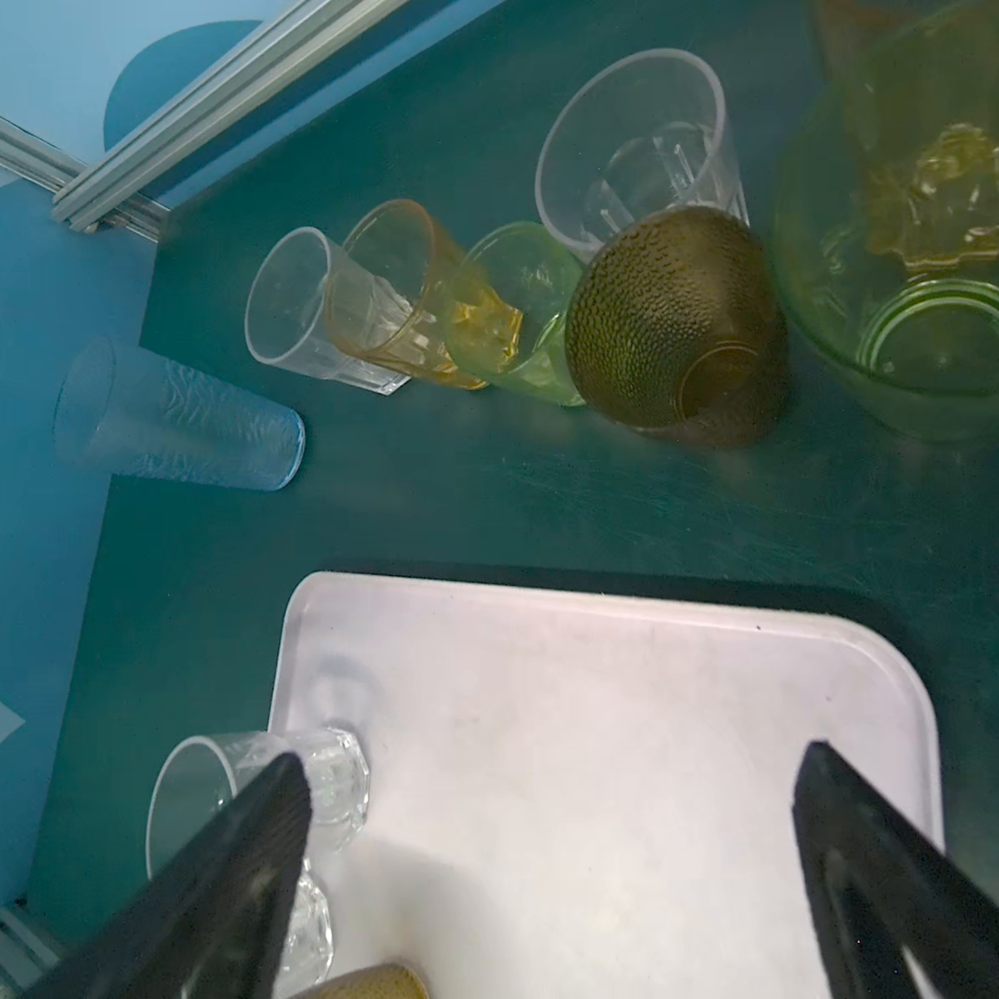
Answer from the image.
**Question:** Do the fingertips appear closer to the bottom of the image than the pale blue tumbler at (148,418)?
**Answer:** Yes.

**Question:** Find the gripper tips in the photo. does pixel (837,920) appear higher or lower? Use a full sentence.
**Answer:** In the photo, pixel (837,920) appears lower than the gripper tips.

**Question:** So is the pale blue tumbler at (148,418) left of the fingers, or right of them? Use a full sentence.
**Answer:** In this image, the pale blue tumbler at (148,418) sits on the gripper's left.

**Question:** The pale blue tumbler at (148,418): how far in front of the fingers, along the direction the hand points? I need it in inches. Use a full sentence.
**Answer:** The remaining forward travel before the fingers are even with the pale blue tumbler at (148,418) is 10 inches.

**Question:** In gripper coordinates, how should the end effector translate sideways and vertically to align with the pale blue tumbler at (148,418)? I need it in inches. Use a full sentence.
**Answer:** To center the pale blue tumbler at (148,418) on the tool axis, the gripper moves 9 inches to the left and 2 inches down.

